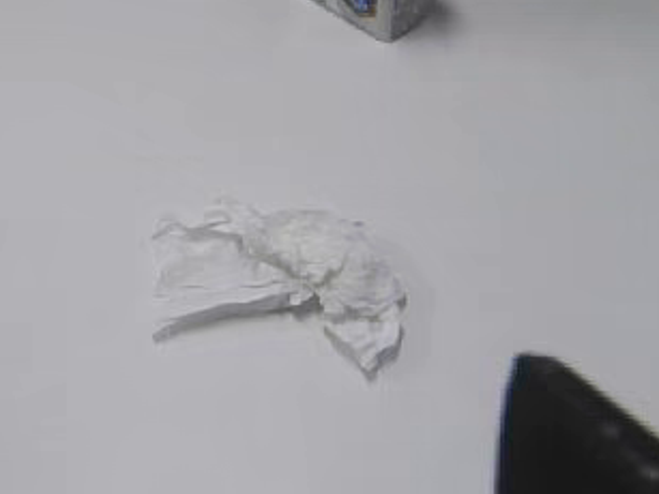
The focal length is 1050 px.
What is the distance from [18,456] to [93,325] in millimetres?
60

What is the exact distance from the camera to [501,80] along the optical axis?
1.655 ft

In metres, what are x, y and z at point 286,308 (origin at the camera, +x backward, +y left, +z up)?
(-0.421, 0.017, -0.024)

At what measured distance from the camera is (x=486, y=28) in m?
0.529

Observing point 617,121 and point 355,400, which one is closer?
point 355,400

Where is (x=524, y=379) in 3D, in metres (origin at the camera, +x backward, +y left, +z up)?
(-0.115, -0.020, -0.013)

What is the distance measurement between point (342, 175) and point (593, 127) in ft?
0.373

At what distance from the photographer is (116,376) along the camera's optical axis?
0.400 metres

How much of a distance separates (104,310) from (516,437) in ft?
1.053

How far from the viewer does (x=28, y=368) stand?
40.1cm

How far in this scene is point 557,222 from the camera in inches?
17.70

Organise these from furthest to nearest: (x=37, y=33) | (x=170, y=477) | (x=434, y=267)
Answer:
(x=37, y=33), (x=434, y=267), (x=170, y=477)

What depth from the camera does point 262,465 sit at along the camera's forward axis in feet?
1.241

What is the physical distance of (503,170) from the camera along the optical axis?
1.535 ft

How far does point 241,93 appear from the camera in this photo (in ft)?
1.642

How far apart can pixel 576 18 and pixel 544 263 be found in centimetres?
15.8

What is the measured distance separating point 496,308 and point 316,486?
0.102m

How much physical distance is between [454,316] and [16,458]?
172 millimetres

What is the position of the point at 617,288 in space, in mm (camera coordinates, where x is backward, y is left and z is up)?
(-427, -109, -15)

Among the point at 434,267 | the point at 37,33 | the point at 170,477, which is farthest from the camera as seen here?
the point at 37,33

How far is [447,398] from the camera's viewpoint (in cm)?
39.6

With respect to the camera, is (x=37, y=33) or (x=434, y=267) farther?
(x=37, y=33)
